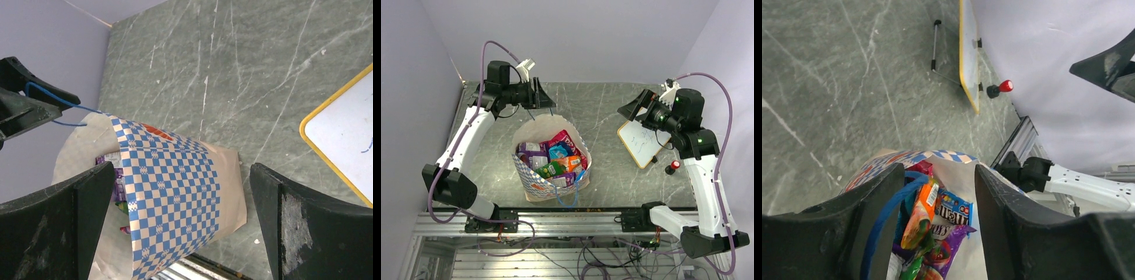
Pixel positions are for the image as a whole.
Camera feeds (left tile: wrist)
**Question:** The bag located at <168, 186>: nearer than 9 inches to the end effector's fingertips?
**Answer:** yes

